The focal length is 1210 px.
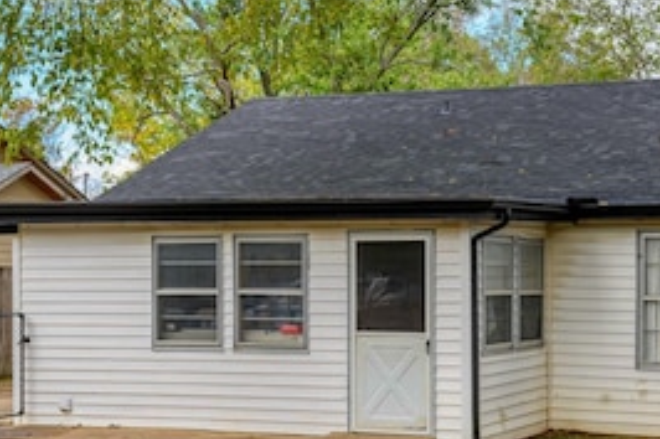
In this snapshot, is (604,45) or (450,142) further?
(604,45)

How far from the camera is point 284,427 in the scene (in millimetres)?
11919

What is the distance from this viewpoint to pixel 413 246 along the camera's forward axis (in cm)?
1139

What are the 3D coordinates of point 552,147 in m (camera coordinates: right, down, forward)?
(2.53, -0.83, 13.68)

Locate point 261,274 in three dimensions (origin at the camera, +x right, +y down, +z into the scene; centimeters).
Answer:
(-67, 55, 1217)

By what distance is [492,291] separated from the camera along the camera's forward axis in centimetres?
1138

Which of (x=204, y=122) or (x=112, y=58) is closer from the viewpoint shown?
(x=112, y=58)

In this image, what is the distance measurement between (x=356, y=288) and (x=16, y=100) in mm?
4458

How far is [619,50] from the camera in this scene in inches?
1058

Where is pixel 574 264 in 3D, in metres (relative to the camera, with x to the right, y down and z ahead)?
(2.51, 0.45, 12.26)

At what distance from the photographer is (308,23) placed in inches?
558

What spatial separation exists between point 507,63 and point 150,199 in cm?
2270

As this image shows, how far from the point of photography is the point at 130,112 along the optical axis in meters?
20.7

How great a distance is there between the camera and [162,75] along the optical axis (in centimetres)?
1421

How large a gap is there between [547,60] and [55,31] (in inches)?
740

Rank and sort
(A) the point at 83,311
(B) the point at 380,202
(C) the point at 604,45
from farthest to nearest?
(C) the point at 604,45 → (A) the point at 83,311 → (B) the point at 380,202

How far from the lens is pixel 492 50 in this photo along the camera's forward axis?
114 feet

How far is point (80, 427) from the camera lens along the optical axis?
41.9 feet

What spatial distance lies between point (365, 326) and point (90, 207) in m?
3.04

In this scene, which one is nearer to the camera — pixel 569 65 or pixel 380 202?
pixel 380 202

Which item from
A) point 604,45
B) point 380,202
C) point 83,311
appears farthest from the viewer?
point 604,45

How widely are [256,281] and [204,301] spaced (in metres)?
0.62

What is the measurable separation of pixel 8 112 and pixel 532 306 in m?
6.20
